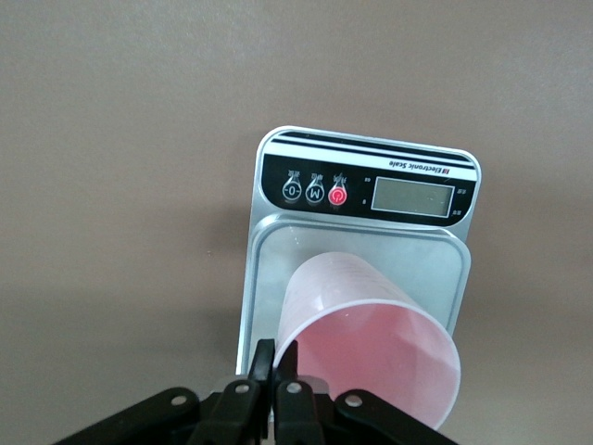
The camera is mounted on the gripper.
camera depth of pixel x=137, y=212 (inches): 9.3
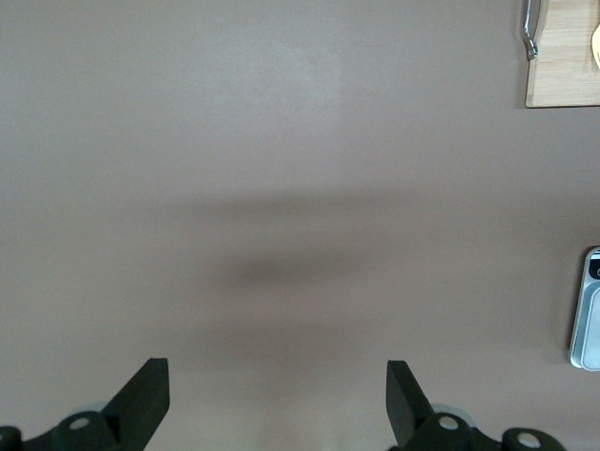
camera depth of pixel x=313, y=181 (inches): 20.1
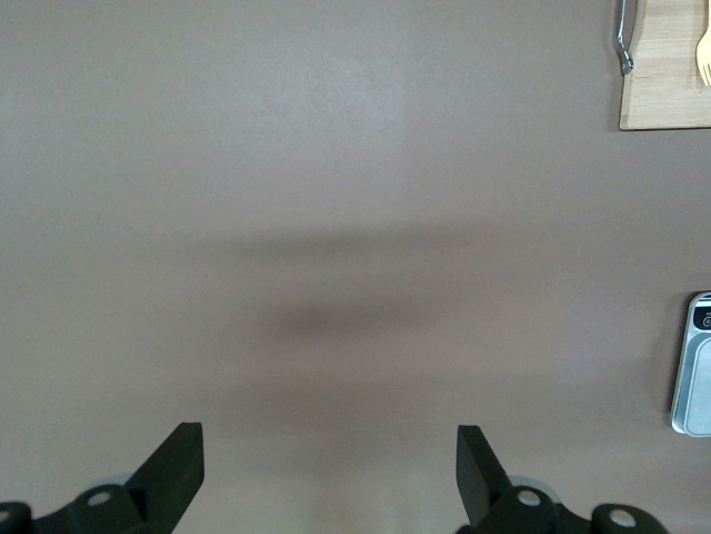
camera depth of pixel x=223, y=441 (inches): 23.0
